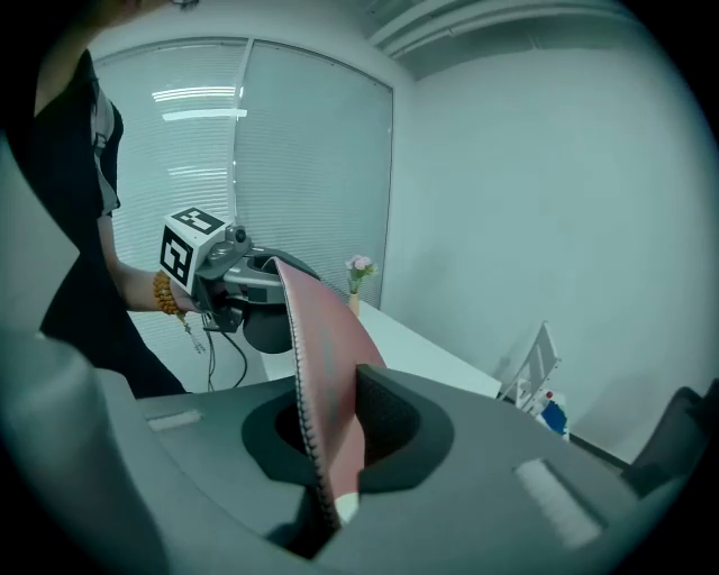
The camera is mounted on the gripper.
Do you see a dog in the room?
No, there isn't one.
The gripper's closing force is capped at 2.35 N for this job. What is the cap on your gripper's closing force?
My closing force is capped at 2.35 N.
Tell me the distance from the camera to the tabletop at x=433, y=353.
0.602 metres.
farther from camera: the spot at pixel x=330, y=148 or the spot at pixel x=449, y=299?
The spot at pixel x=449, y=299.
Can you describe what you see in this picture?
A person in dark clothes holds a gripper device with black-and-white markers, while a pink sheet with a stitched edge is held up close in front of the camera in a white-walled room.
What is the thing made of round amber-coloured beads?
A beaded bracelet
